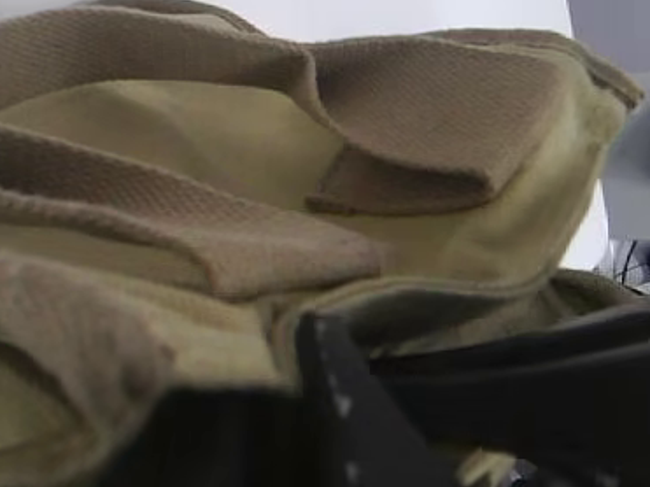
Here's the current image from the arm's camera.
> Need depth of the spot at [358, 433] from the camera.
Somewhere near 8.9cm.
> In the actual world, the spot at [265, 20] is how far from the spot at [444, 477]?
That's roughly 34.1cm.
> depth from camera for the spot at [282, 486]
It's about 10.0cm away.
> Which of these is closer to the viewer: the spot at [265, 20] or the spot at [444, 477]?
The closer one is the spot at [444, 477].
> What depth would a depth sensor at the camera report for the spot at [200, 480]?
Looks like 7.9cm.
